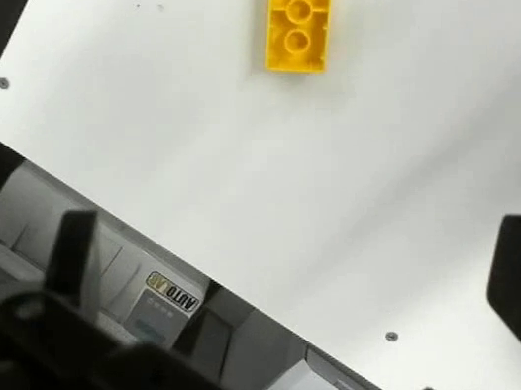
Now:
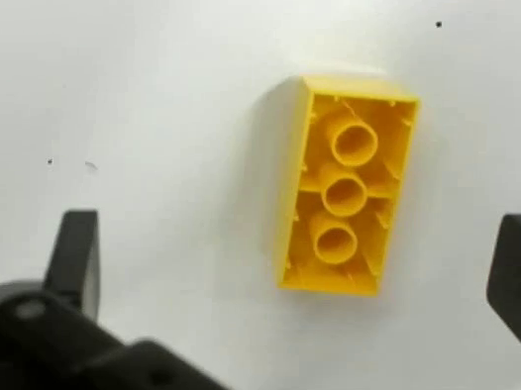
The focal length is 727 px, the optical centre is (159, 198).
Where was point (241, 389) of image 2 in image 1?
[258, 150]
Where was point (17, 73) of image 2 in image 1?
out of view
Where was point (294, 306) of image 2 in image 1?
[287, 92]
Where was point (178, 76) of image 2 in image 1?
out of view
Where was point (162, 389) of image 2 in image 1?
on the gripper
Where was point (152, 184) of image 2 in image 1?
[195, 16]
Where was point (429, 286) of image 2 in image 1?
[371, 76]
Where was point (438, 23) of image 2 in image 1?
out of view
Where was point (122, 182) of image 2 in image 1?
[178, 16]
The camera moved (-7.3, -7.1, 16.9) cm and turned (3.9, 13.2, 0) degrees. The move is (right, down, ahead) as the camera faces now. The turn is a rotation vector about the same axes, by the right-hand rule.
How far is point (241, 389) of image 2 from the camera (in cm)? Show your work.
Same point in image 1: (258, 150)
Lens distortion: small
Corrected for the turn = (258, 150) rotated by (-3.9, -13.2, 0) degrees = (90, 200)
Shift in y = 200 - 389 = -189 px
Pixels from centre = 200 - 198 = 2 px
Depth = (focal length * move down - pixels from centre * move ahead) / shift = (727 * (-7.1) - 2 * 16.9) / (-189) = (-5161.7 - 33.8) / (-189) = -5195.5 / (-189) = 27.5 cm
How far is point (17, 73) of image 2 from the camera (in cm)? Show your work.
Same point in image 1: out of view, so can't triangulate
Depth: about 23.1 cm
